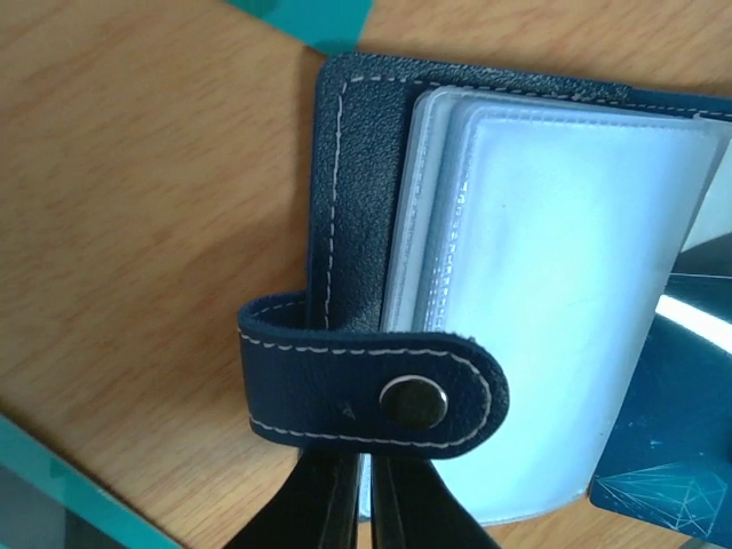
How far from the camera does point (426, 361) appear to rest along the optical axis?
61 millimetres

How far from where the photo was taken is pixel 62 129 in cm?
6.3

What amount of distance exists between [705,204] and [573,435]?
0.057m

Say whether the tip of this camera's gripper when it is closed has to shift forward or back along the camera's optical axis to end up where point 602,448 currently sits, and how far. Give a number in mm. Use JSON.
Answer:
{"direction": "forward", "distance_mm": 19}

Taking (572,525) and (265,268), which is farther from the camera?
(572,525)

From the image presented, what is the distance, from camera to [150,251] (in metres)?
0.073

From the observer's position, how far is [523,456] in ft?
0.328

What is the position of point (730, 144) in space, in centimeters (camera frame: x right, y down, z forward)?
(7.0, -2.4, 8.4)

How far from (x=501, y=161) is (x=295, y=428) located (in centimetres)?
5.3

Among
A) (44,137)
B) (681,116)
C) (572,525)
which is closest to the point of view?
(44,137)

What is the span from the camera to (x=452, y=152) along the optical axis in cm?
6.9

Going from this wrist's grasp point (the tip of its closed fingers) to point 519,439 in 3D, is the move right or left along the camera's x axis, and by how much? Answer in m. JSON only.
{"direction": "right", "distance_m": 0.034}

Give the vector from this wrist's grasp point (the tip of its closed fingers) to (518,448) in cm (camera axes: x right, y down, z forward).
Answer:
(3.4, 0.6, 0.3)

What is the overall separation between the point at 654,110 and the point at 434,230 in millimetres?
49

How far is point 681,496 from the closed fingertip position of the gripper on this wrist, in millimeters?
92

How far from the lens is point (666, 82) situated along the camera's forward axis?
9.2cm

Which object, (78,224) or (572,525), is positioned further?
(572,525)

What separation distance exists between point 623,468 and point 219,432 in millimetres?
105

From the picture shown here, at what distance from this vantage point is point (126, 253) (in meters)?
0.072

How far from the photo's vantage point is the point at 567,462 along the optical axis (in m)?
0.106

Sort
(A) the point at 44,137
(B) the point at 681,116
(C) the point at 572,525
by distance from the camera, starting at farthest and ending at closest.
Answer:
(C) the point at 572,525 > (B) the point at 681,116 > (A) the point at 44,137

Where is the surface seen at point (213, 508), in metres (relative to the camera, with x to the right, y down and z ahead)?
(-0.033, 0.052, 0.098)

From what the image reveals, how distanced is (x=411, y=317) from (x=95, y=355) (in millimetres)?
55

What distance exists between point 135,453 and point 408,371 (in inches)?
2.37

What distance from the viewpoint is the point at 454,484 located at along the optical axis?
3.90 inches

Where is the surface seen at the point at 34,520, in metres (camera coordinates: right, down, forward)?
(-0.062, 0.047, 0.084)
